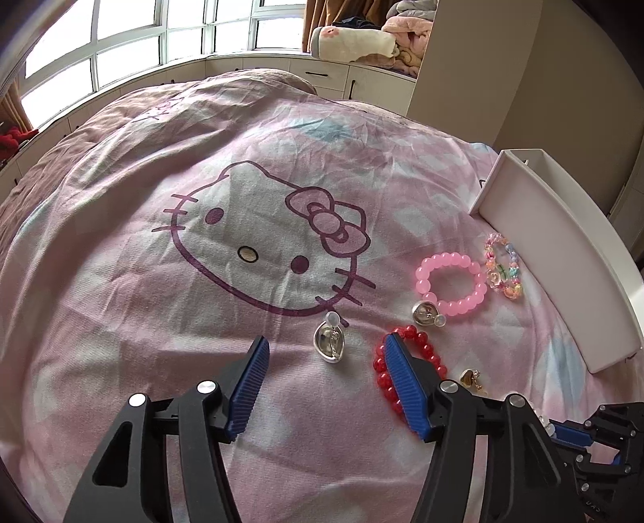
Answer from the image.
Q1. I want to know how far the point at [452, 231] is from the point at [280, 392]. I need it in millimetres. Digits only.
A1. 218

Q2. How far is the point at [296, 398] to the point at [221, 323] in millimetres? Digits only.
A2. 60

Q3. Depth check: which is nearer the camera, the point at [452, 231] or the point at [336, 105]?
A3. point at [452, 231]

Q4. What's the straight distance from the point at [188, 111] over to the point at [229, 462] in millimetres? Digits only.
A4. 373

